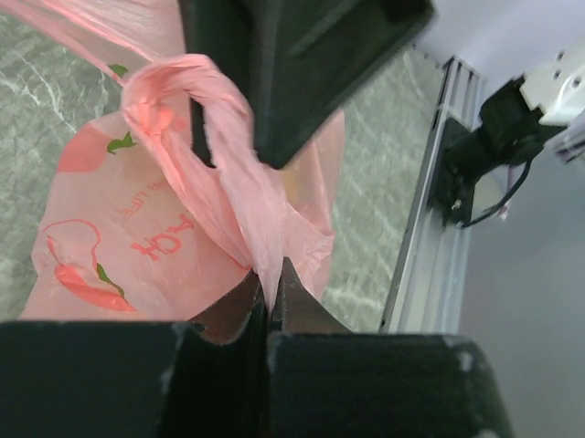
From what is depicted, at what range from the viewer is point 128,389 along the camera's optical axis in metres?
0.030

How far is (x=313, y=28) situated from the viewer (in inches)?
4.15

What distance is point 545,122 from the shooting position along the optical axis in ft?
1.297

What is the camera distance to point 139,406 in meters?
0.030

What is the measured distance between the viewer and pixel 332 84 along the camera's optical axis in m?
0.115

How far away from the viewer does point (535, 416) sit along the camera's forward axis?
41.2 centimetres

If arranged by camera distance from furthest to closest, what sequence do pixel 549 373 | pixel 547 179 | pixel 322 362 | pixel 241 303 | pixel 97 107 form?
1. pixel 547 179
2. pixel 549 373
3. pixel 97 107
4. pixel 241 303
5. pixel 322 362

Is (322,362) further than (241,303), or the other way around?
(241,303)

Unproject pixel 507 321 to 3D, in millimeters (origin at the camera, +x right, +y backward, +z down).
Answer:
(279, -457, 130)

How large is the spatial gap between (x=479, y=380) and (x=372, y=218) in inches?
16.01

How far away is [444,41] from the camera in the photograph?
684 millimetres

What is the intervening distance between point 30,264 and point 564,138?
894 mm

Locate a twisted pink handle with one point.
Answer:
(229, 182)

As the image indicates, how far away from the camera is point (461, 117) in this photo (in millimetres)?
614

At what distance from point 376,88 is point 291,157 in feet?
1.585

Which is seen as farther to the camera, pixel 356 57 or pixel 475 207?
pixel 475 207

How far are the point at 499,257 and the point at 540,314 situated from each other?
0.094 meters

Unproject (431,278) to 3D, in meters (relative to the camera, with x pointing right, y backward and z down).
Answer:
(0.170, -0.430, 0.069)
